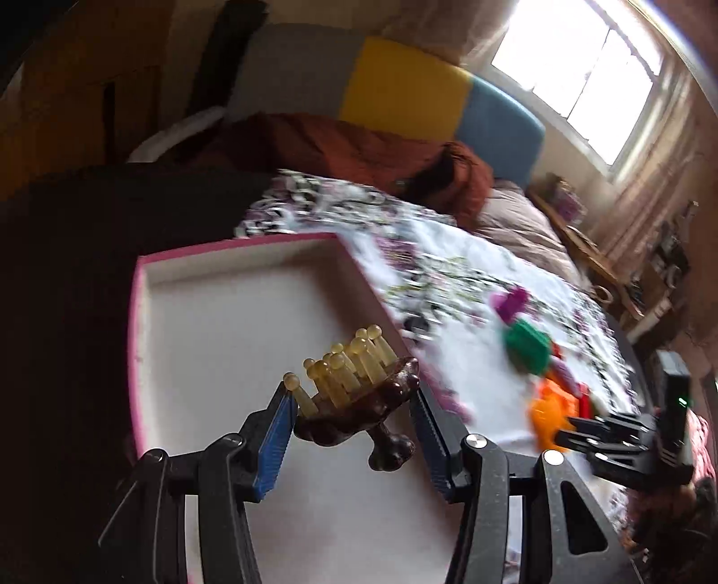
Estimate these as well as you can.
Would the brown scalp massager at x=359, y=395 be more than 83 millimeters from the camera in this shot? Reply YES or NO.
YES
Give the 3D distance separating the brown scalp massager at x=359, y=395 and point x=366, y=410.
7 millimeters
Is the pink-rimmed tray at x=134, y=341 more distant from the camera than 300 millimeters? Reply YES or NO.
NO
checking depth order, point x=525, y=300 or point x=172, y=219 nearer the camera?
point x=172, y=219
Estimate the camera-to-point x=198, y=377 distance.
167 millimeters
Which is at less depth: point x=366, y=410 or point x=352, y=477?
point x=366, y=410
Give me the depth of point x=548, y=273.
498 millimeters
